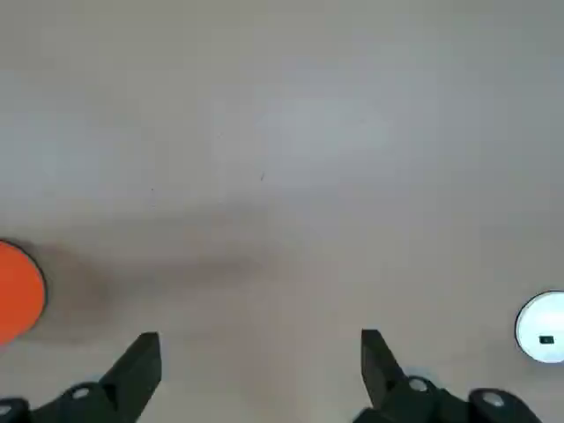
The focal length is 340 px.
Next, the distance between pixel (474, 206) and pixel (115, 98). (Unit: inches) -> 25 inches
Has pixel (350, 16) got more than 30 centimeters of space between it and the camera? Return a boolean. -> True
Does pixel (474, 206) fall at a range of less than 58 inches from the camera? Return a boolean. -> True
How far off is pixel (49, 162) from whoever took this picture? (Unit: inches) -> 23 inches
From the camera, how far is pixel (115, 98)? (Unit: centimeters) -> 56 centimeters
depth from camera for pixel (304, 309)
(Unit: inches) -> 25 inches
